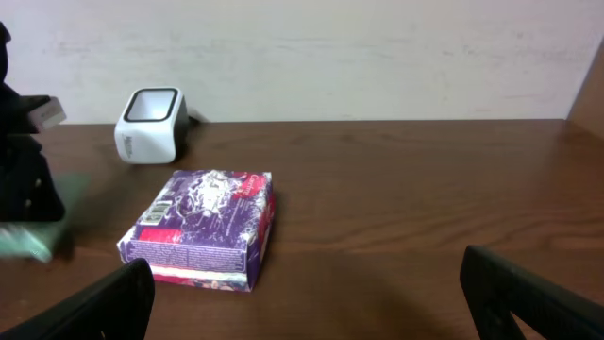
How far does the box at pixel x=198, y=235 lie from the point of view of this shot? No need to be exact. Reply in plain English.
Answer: From the viewpoint of this photo, the box is 26 cm away.
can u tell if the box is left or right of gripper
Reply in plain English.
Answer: To bring the tool in line with the box, nudge it left.
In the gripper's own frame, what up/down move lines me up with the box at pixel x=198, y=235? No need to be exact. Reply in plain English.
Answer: The gripper's vertical error to the box at pixel x=198, y=235, expressed in its own frame, is 9 cm down.
